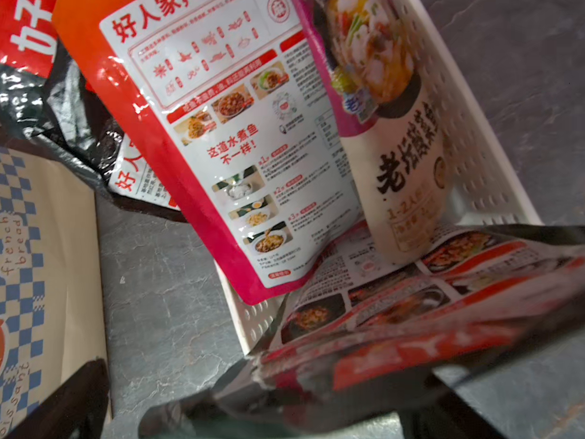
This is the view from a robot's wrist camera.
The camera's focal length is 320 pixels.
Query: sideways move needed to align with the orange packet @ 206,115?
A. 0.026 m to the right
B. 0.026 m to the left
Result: B
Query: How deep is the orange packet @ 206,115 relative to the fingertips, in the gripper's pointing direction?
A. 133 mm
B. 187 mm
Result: A
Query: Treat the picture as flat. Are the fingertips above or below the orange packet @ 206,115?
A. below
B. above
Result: A
